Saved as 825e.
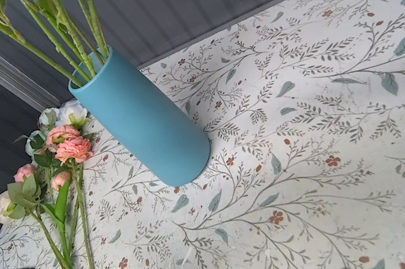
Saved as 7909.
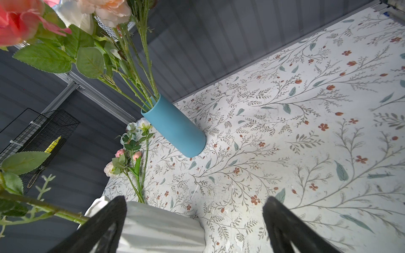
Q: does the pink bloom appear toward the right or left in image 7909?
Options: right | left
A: left
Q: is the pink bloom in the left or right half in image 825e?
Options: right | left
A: left
